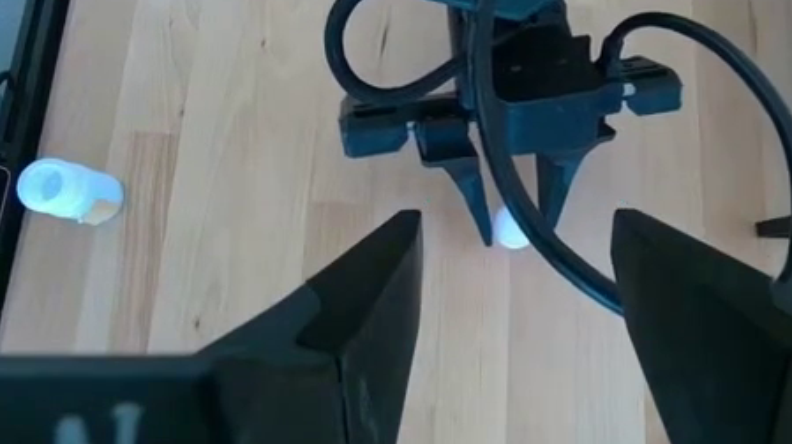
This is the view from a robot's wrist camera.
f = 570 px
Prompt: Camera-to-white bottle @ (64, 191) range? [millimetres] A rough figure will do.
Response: 332

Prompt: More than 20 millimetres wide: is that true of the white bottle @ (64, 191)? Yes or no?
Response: yes

